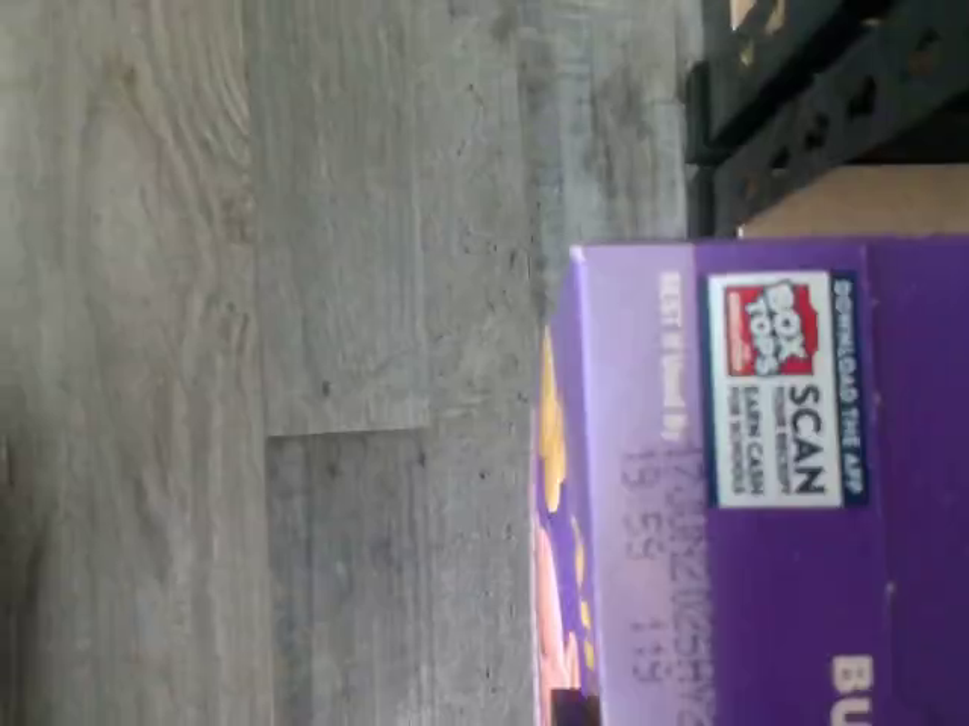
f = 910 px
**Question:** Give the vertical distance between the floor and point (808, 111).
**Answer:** Around 6.3 inches

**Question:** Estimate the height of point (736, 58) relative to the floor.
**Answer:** Around 2.9 inches

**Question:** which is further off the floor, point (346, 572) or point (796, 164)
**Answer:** Point (796, 164)

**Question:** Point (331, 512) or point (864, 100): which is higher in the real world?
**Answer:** Point (864, 100)

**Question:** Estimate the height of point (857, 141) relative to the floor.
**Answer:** Around 7.8 inches

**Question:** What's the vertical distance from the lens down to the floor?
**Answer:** Around 18.9 inches

